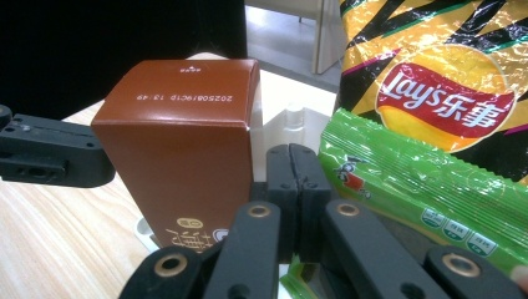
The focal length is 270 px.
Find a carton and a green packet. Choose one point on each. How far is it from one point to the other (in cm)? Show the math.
Carton: at (181, 163), depth ~ 9.7 cm
Green packet: at (412, 181), depth ~ 13.2 cm
Gap across the image ~ 10.3 cm
Depth gap = 13.2 - 9.7 = 3.5 cm
Total distance = sqrt(gap across the image**2 + depth gap**2) = sqrt(10.3**2 + 3.5**2) = 10.9 cm
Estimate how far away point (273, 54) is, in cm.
200.4
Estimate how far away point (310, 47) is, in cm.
205.9
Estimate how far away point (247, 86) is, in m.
0.097
